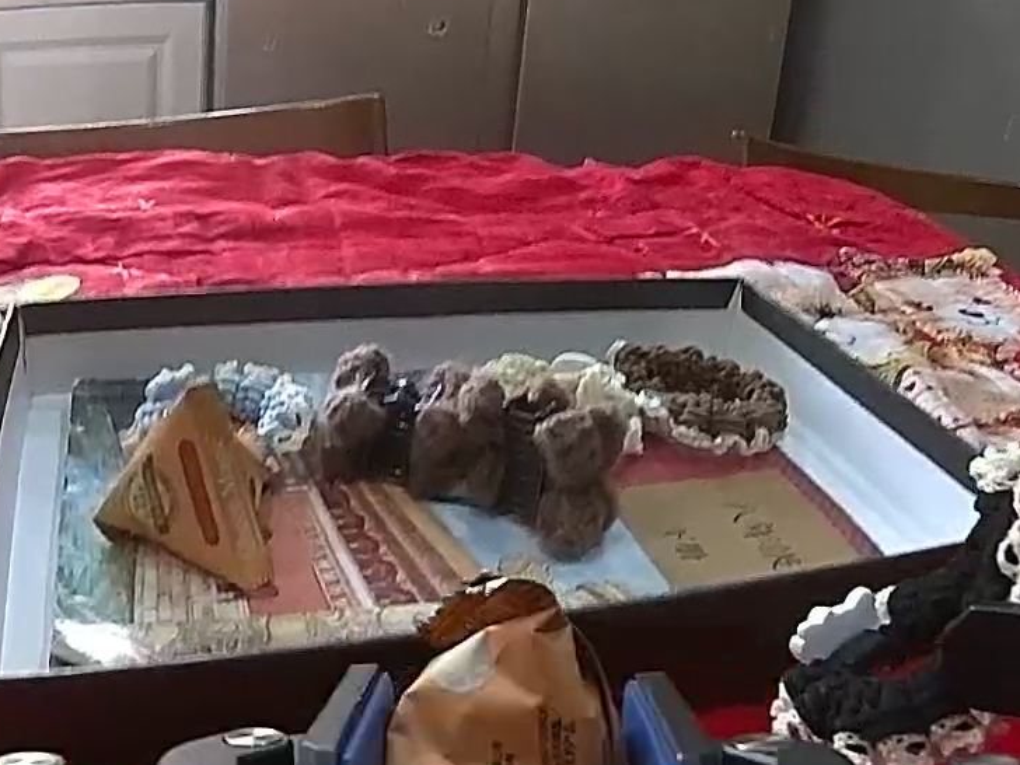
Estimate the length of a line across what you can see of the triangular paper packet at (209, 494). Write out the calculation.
Actual size: about 4.3 cm
Opposite edges: (179, 561), (240, 427)
Size in the image = sqrt((240 - 179)^2 + (561 - 427)^2) = 147 px
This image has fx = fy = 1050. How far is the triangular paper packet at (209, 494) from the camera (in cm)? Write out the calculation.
Distance = focal length * actual size / size in the image = 1050 * 4.3 / 147 = 30.7 cm
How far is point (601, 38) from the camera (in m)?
1.540
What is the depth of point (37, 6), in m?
1.577
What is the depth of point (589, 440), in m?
0.310
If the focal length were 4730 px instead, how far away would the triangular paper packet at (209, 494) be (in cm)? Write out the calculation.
Distance = focal length * actual size / size in the image = 4730 * 4.3 / 147 = 138.4 cm
